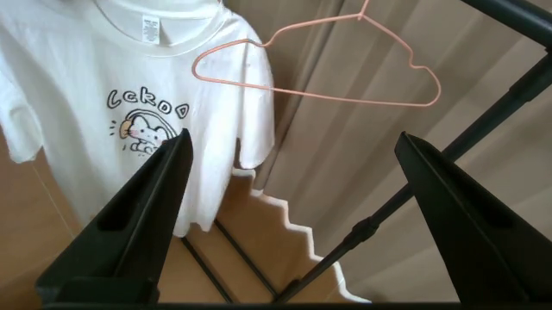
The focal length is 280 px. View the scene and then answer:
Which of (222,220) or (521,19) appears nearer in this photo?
(521,19)

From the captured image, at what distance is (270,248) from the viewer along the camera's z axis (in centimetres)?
121.0

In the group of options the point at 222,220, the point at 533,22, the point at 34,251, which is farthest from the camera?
the point at 222,220

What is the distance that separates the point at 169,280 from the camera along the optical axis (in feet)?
3.38

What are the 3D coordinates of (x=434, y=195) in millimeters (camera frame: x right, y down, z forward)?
(64, 16, 110)

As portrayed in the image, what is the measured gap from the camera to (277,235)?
1255 millimetres

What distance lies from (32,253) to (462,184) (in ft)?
3.97

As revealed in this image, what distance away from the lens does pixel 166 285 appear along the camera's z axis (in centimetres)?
101.7

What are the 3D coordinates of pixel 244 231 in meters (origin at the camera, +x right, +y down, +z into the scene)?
(-0.130, 0.339, 1.226)

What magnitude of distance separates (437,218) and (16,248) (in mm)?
1224

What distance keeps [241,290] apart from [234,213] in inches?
12.86

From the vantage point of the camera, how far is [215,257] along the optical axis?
3.711 ft

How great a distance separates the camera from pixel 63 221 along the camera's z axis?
3.212ft

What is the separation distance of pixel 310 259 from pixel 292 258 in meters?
0.08

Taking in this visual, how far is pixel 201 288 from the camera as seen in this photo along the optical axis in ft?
3.42

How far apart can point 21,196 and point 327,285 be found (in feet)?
3.98

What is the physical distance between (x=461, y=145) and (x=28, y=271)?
1.20 meters

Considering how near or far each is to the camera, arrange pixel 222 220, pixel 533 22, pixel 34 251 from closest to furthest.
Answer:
pixel 533 22 → pixel 34 251 → pixel 222 220

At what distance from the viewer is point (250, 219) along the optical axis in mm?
1268

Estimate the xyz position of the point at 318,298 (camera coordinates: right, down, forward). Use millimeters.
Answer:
(183, 594, 1140)

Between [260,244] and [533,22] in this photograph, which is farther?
[260,244]

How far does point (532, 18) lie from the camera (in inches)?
9.91
